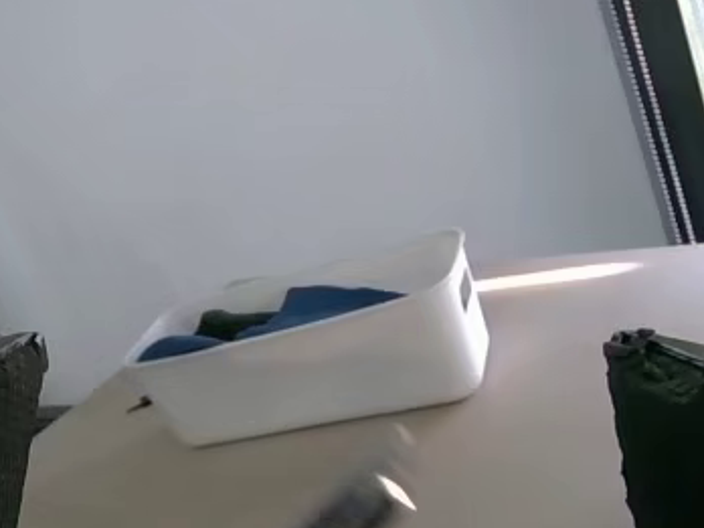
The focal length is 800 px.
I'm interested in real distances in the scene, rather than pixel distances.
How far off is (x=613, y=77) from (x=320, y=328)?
48.0cm

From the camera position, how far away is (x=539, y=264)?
0.723 meters

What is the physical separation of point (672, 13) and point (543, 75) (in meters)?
0.135

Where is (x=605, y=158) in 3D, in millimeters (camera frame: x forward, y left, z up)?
(872, -261, 109)

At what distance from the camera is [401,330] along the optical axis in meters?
0.525

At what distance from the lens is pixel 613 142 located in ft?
2.838

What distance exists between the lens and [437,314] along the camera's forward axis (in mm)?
520

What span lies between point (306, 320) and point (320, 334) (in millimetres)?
38

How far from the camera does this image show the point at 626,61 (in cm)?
79.6

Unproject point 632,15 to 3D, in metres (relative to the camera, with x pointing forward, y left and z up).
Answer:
(0.773, -0.253, 0.227)

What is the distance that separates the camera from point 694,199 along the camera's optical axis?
80.4 centimetres

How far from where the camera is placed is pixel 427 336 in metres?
0.525

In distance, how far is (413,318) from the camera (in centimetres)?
52.0

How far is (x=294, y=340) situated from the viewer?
0.542 m

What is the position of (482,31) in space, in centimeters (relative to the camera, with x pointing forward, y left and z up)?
(87.1, -13.5, 24.5)
